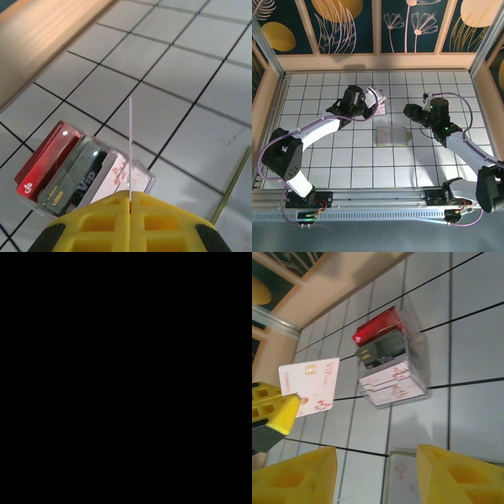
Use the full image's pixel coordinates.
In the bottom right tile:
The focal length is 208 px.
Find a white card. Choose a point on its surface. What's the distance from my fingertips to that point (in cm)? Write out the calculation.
Where the fingertips would meet: pixel (375, 456), depth ≈ 9.3 cm
White card: pixel (311, 386), depth ≈ 20.4 cm
Ahead = object depth - fingertip depth = 20.4 - 9.3 = 11.1 cm
Right of the fingertips ≈ -6.1 cm
Down from the fingertips ≈ -2.9 cm
Total distance = √(ahead² + right² + down²) = √(11.1² + (-6.1)² + (-2.9)²) = 13.0 cm
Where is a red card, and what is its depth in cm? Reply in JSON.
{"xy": [379, 325], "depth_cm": 31.3}
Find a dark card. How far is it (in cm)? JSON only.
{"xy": [384, 346], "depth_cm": 30.9}
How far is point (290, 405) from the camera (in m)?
0.20
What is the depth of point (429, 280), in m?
0.37
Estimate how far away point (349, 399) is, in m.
0.43
